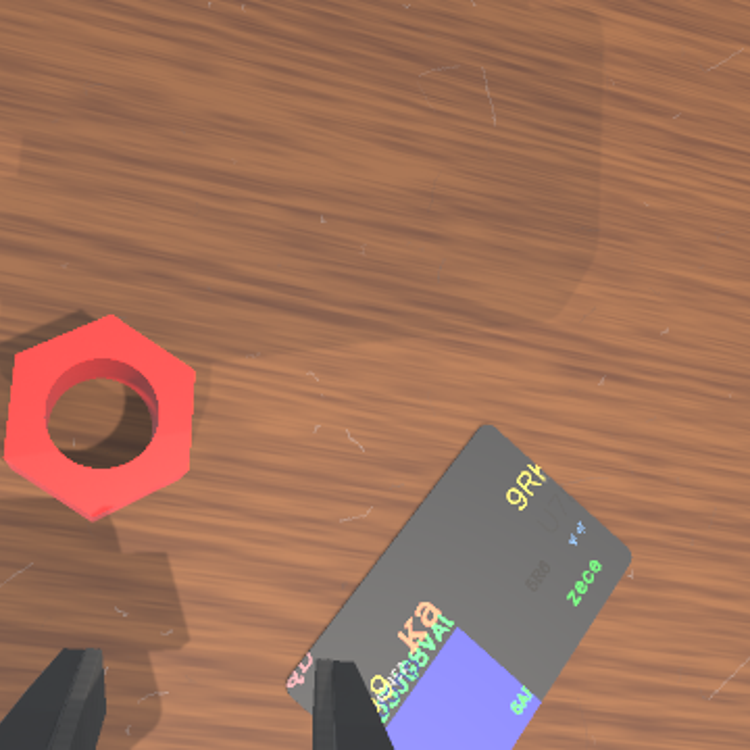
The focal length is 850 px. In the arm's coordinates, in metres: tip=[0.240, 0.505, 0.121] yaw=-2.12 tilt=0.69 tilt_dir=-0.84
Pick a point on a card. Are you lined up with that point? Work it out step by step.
Card: pixel (473, 603)
Going straight down, the gripper lands at: (154, 634)
Gap right in the picture ≈ 0.079 m
Gap up in the picture ≈ 0.009 m
Picture right, in the arm's axes = (cos(yaw), sin(yaw)) = (cos(-2.12), sin(-2.12)) = (-0.522, -0.853)
Picture up, in the arm's axes = (-sin(yaw), cos(yaw)) = (0.853, -0.522)
Move = gap right × picture right + gap up × picture up = 0.079 × (-0.522, -0.853) + 0.009 × (0.853, -0.522) = (-0.034, -0.072) m
Goal = tip + move = (0.240, 0.505) + (-0.034, -0.072) = (0.206, 0.433) m
Length of the move = √((-0.034)² + (-0.072)²) = 0.080 m
Lined up (within 0.02 m)? 0.080 ≥ 0.02, so no
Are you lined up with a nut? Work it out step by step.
Nut: pixel (98, 361)
Going straight down, the gripper lands at: (154, 634)
Gap right in the picture ≈ -0.019 m
Gap up in the picture ≈ 0.059 m
Picture right, in the arm's axes = (cos(yaw), sin(yaw)) = (cos(-2.12), sin(-2.12)) = (-0.522, -0.853)
Picture up, in the arm's axes = (-sin(yaw), cos(yaw)) = (0.853, -0.522)
Move = gap right × picture right + gap up × picture up = -0.019 × (-0.522, -0.853) + 0.059 × (0.853, -0.522) = (0.060, -0.015) m
Goal = tip + move = (0.240, 0.505) + (0.060, -0.015) = (0.300, 0.490) m
Length of the move = √(0.060² + (-0.015)²) = 0.062 m
Lined up (within 0.02 m)? 0.062 ≥ 0.02, so no
